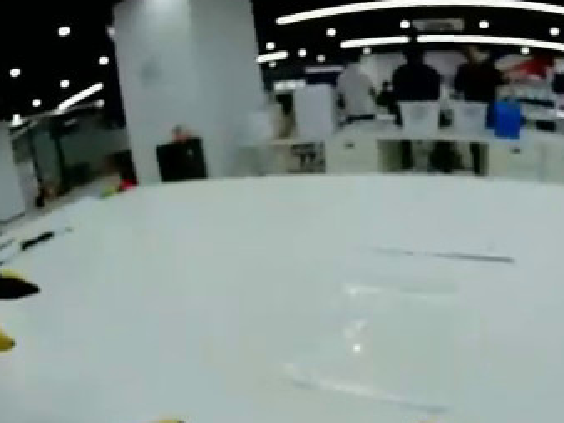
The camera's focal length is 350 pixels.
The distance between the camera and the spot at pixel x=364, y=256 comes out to 23 inches.
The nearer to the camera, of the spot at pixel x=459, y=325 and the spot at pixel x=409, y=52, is the spot at pixel x=459, y=325.
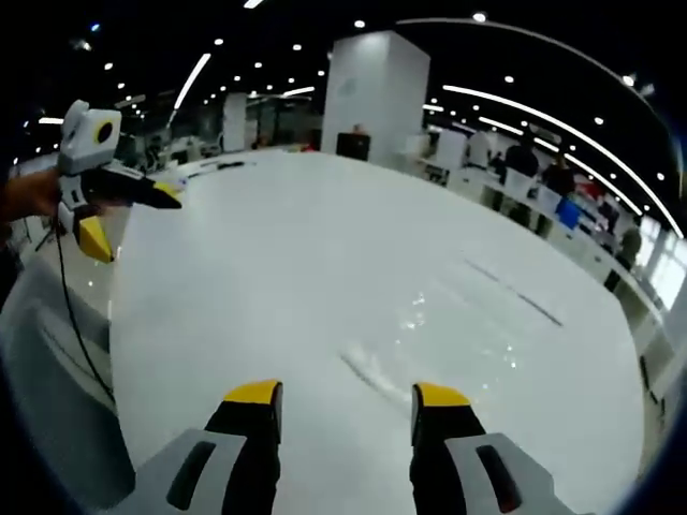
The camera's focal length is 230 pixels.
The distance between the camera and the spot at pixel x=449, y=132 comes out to 72 inches.
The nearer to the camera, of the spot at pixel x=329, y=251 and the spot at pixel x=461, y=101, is the spot at pixel x=329, y=251.
